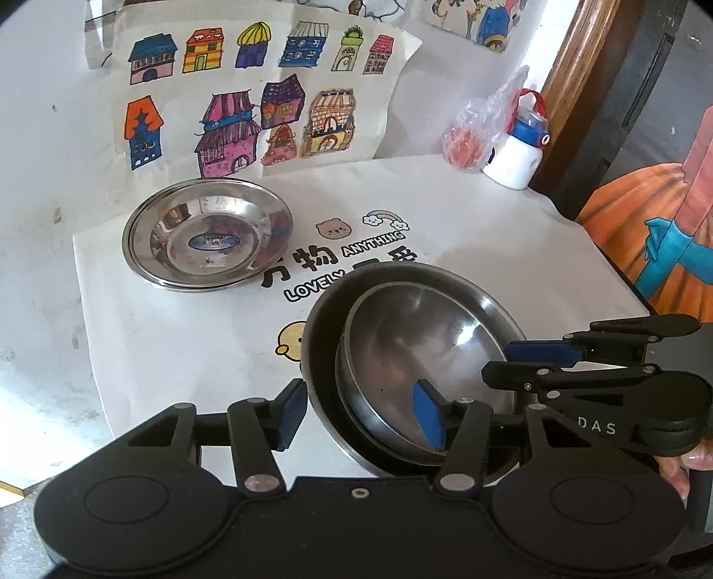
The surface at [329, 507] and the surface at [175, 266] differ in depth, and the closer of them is the surface at [329, 507].
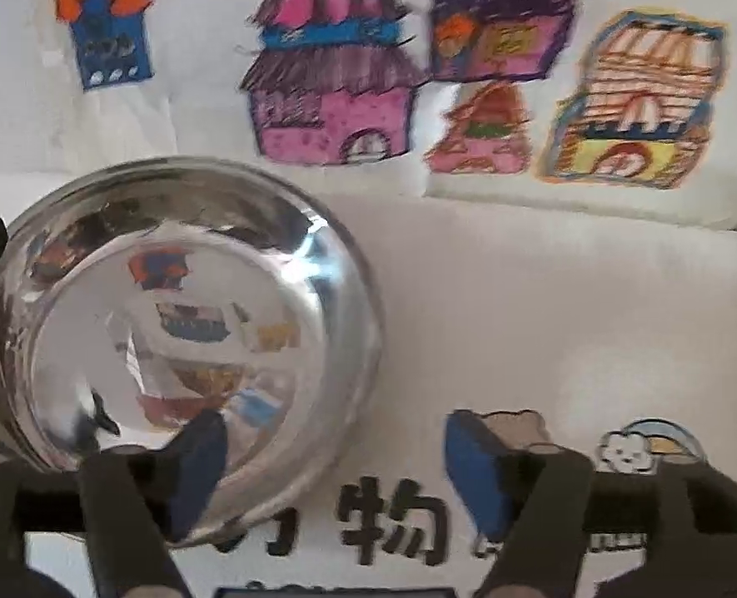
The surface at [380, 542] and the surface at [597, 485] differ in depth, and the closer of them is the surface at [597, 485].
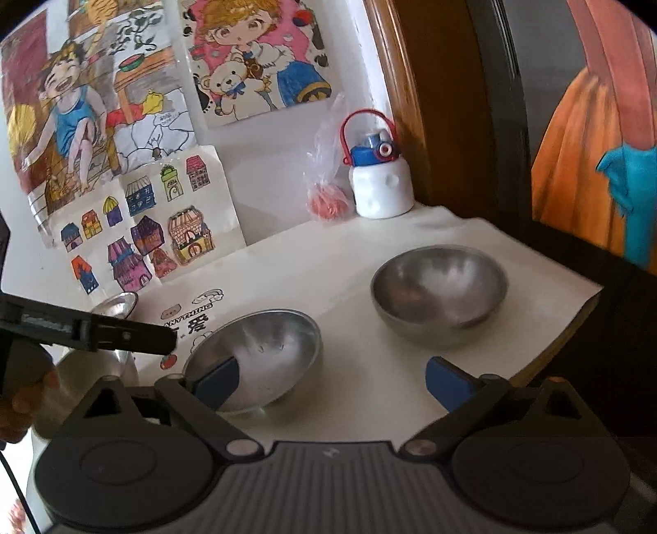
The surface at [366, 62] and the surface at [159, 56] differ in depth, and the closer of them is the surface at [159, 56].
